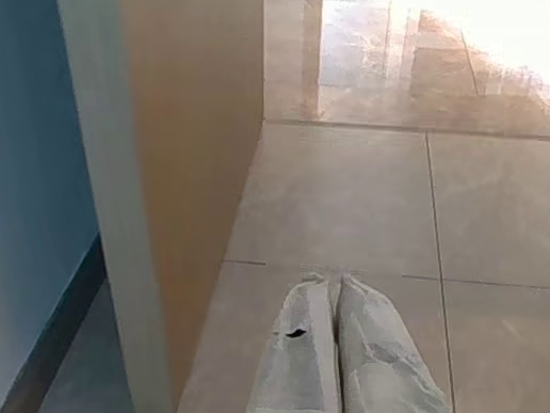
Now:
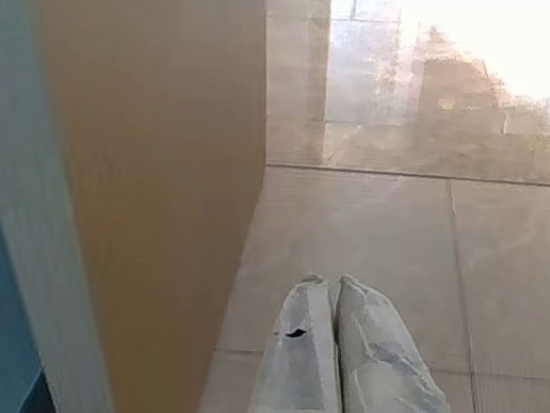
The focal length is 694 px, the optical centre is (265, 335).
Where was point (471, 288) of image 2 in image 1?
[444, 216]
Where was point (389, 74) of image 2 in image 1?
[375, 45]
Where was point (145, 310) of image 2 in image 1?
[172, 188]
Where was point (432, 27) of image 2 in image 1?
[421, 11]
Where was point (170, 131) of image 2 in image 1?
[189, 51]
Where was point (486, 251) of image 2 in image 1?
[458, 188]
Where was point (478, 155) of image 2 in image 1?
[454, 112]
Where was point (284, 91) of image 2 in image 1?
[279, 60]
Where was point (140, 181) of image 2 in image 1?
[169, 81]
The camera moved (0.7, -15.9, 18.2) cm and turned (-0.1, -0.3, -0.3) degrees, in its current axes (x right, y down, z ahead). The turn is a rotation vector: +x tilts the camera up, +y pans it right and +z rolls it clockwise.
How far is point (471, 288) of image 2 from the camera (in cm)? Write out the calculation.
Same point in image 1: (444, 216)
Lens distortion: small
Without the rotation = (444, 216) rotated by (0.1, 0.3, 0.3) degrees = (449, 216)
Disparity in y = 216 - 288 = -72 px
Pixels from centre = 216 - 335 = -119 px
Depth = (focal length * move down - pixels from centre * move ahead) / disparity = (694 * (-15.9) - (-119) * 18.2) / (-72) = (-11034.6 - (-2165.8)) / (-72) = -8868.8 / (-72) = 123.2 cm
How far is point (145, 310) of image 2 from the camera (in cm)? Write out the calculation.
Same point in image 1: (172, 188)
Lens distortion: small
Without the rotation = (172, 188) rotated by (0.1, 0.3, 0.3) degrees = (176, 186)
Disparity in y = 186 - 310 = -124 px
Pixels from centre = 186 - 335 = -149 px
Depth = (focal length * move down - pixels from centre * move ahead) / disparity = (694 * (-15.9) - (-149) * 18.2) / (-124) = (-11034.6 - (-2711.8)) / (-124) = -8322.8 / (-124) = 67.1 cm
